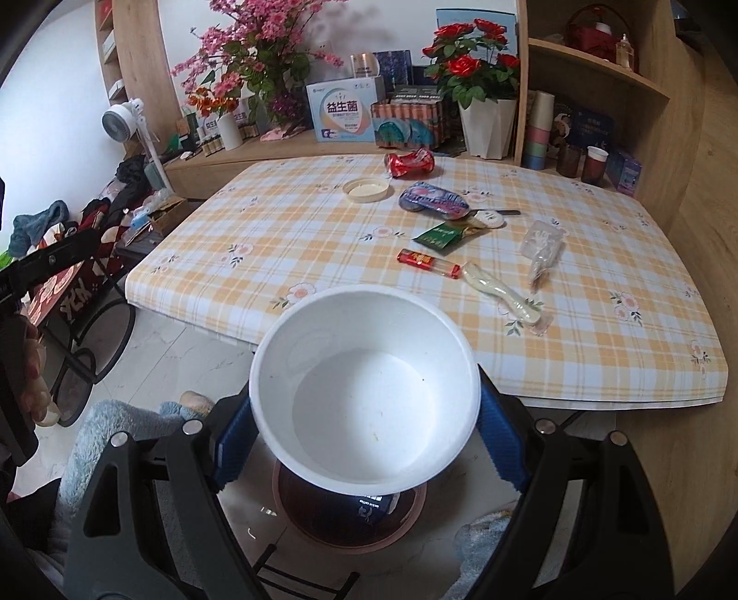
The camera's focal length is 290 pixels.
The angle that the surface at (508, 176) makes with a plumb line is 90 deg.
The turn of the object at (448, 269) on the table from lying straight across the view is 28 deg.
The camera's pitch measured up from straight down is 42 deg.
